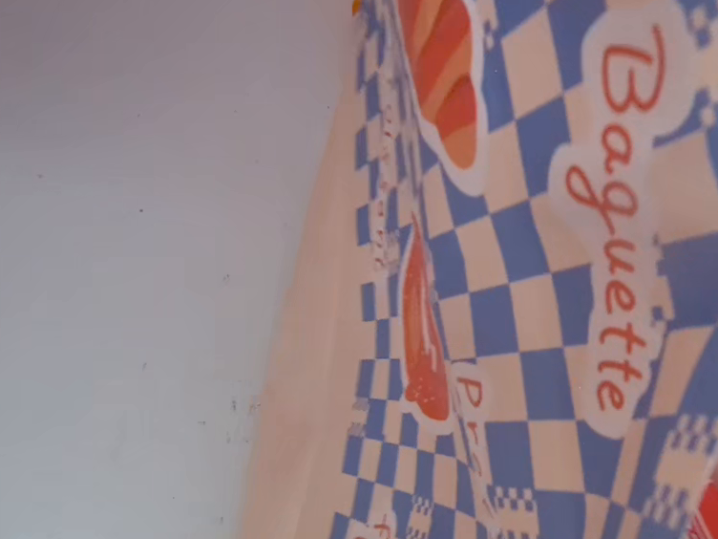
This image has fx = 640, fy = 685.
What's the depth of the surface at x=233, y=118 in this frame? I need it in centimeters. 38.5
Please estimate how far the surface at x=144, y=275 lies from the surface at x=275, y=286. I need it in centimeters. 6.0
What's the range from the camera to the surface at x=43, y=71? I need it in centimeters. 39.2
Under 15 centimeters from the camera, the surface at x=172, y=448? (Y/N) N
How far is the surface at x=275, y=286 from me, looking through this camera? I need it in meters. 0.362
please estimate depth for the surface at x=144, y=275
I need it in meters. 0.365
